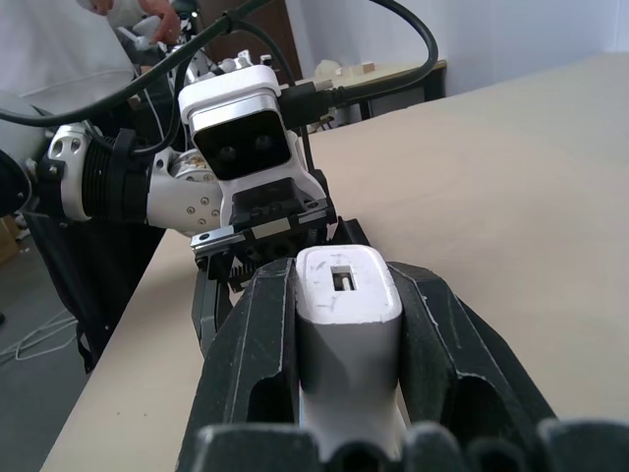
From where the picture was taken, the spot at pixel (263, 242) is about 19.2 centimeters away.
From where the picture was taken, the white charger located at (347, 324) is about 7.4 centimeters away.
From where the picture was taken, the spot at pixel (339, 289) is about 8.8 centimeters away.
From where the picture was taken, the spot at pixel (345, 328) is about 7.4 centimeters away.
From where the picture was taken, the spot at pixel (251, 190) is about 20.1 centimeters away.
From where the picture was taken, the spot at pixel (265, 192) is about 19.7 centimeters away.
